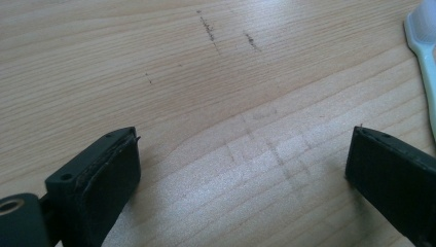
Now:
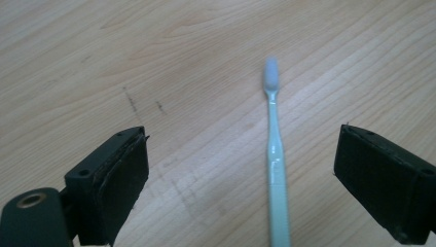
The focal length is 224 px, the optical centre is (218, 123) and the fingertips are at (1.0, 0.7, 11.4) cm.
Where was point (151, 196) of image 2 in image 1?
[231, 159]
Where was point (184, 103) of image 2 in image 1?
[287, 42]
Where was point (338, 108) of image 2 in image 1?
out of view
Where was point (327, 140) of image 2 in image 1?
out of view
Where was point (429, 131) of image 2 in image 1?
out of view
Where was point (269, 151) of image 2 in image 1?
out of view
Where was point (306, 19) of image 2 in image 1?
out of view
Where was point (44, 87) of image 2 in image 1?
out of view
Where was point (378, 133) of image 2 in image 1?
out of view
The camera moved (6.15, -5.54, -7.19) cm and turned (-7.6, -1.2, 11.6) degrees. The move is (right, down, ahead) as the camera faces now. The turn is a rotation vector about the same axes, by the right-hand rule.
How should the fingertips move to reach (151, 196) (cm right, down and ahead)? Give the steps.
In image 1: (231, 159)
Lens distortion: small
With the camera's turn undone = (231, 159) rotated by (7.6, 1.2, -11.6) degrees = (239, 125)
Shift in x = 239 - 151 = 88 px
Pixels from centre = 239 - 218 = 21 px
Depth = (focal length × move right - pixels from centre × move ahead) / shift = (224 × 6.15 - 21 × (-7.19)) / 88 = (1377.6 - (-150.99)) / 88 = 1528.59 / 88 = 17.4 cm
Right of the camera = (x - centre x) × depth / focal length = (151 - 218) × 17.4 / 224 = -5.2 cm
Down from the camera = (y - centre y) × depth / focal length = (196 - 123) × 17.4 / 224 = 5.7 cm
From the fingertips = (right, down, depth) - fingertips = (-5.2, 5.7, 17.4) - (1.0, 0.7, 11.4) = (-6.2, 5.0, 6.0) cm
If I closed now, would that point be between the fingertips? no
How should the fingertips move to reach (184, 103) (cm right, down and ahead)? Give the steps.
In image 1: (287, 42)
Lens distortion: small
With the camera's turn undone = (287, 42) rotated by (7.6, 1.2, -11.6) degrees = (275, -8)
Shift in y = -8 - 103 = -111 px
Pixels from centre = -8 - 123 = -131 px
Depth = (focal length × move down - pixels from centre × move ahead) / shift = (224 × (-5.54) - (-131) × (-7.19)) / (-111) = (-1240.96 - 941.89) / (-111) = -2182.85 / (-111) = 19.7 cm
Right of the camera = (x - centre x) × depth / focal length = (184 - 218) × 19.7 / 224 = -3.0 cm
Down from the camera = (y - centre y) × depth / focal length = (103 - 123) × 19.7 / 224 = -1.8 cm
From the fingertips = (right, down, depth) - fingertips = (-3.0, -1.8, 19.7) - (1.0, 0.7, 11.4) = (-4.0, -2.5, 8.3) cm
If I closed now, would that point be between the fingertips? no
